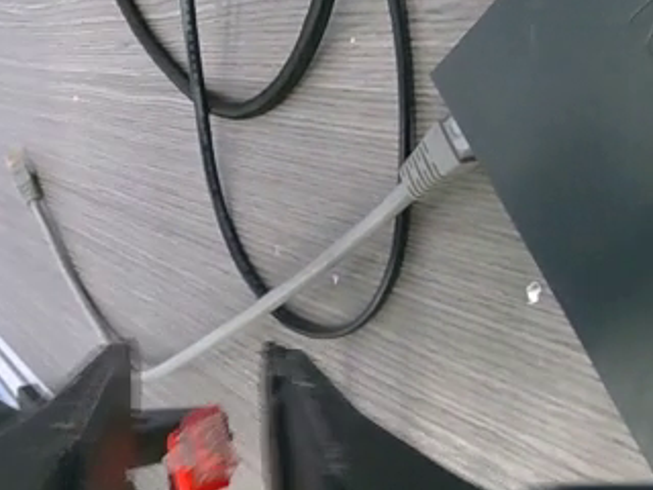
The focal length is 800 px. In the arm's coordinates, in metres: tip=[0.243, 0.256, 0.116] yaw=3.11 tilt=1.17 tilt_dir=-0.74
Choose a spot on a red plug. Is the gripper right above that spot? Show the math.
Red plug: at (201, 454)
Spot straight below the gripper: (555, 300)
Error right in the image ≈ 0.007 m (as if seen from straight overhead; perspective puts the point's pixel left of the landing spot)
Error up in the image ≈ -0.015 m
Image right, in the arm's axes = (cos(yaw), sin(yaw)) = (cos(3.11), sin(3.11)) = (-1.000, 0.032)
Image up, in the arm's axes = (-sin(yaw), cos(yaw)) = (-0.032, -1.000)
Move = error right × image right + error up × image up = 0.007 × (-1.000, 0.032) + (-0.015) × (-0.032, -1.000) = (-0.007, 0.015) m
Goal = tip + move = (0.243, 0.256) + (-0.007, 0.015) = (0.236, 0.271) m
Length of the move = √((-0.007)² + 0.015²) = 0.017 m
Lined up (within 0.02 m)? 0.017 < 0.02, so yes
